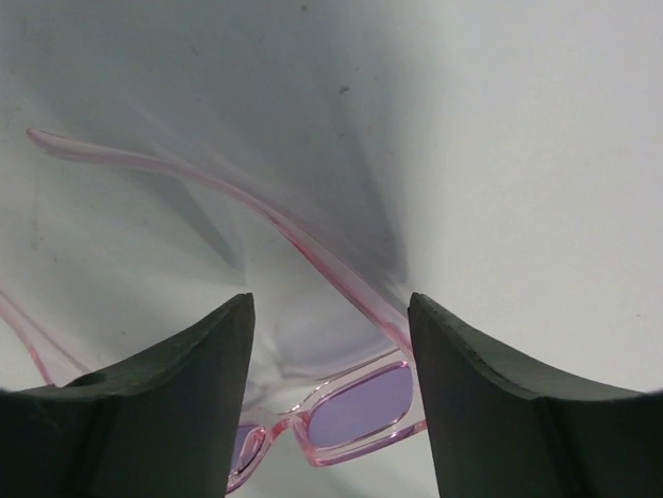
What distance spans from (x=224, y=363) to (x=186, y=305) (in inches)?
2.63

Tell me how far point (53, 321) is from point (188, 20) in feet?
0.439

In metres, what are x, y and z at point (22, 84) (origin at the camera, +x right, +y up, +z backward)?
(-0.088, 0.047, -0.118)

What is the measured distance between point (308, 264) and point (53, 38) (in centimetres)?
10.0

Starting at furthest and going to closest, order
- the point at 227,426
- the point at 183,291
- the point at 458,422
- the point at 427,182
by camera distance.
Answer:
the point at 183,291 → the point at 427,182 → the point at 227,426 → the point at 458,422

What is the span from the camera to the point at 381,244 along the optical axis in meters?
0.148

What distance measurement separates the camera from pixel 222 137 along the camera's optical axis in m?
0.127

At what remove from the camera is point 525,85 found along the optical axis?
0.384ft

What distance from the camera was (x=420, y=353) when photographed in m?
0.125

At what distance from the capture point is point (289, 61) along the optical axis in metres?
0.114

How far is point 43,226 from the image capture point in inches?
5.68

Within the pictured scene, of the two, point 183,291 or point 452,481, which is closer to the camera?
point 452,481

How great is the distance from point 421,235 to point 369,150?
37 millimetres

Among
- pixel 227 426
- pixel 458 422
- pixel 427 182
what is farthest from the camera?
pixel 427 182

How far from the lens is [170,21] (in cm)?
10.9

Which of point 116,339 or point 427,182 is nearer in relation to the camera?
point 427,182

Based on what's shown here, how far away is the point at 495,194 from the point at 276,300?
8.9 cm

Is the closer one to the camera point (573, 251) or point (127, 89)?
point (127, 89)

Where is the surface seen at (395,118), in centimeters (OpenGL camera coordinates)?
(1.9, 3.8, -12.3)

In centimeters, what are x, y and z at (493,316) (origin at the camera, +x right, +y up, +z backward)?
(6.6, -2.7, -16.8)

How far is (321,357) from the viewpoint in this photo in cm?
18.1

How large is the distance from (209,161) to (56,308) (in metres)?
0.095

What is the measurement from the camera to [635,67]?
11.4 centimetres
